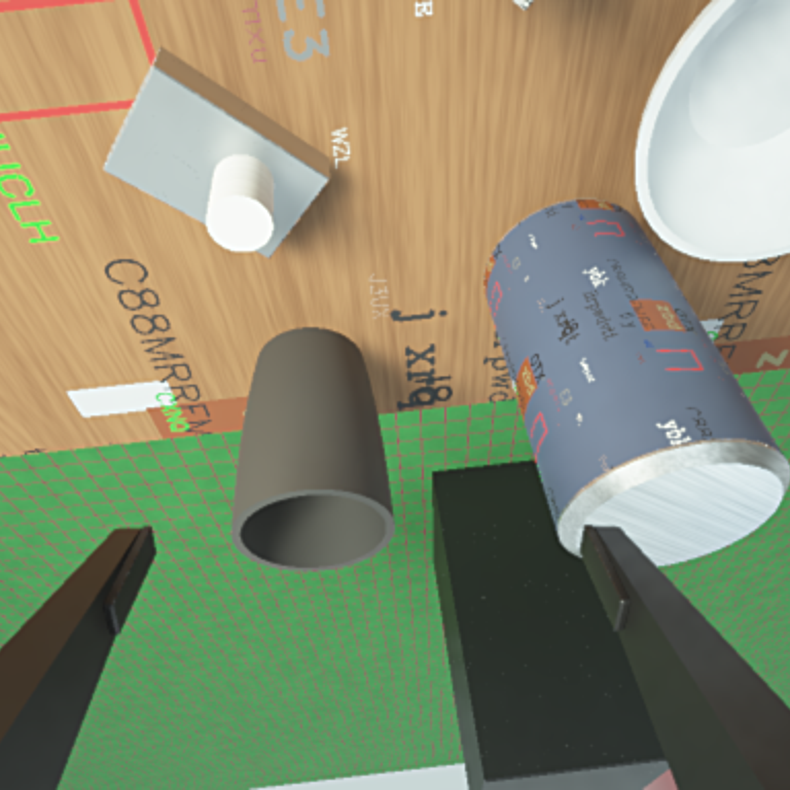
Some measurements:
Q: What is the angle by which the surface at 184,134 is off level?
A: 0 degrees
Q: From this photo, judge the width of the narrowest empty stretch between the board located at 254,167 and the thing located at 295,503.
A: 46 millimeters
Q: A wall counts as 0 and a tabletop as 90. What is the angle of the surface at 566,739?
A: 0 degrees
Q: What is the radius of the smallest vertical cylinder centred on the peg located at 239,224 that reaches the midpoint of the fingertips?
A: 38 millimeters
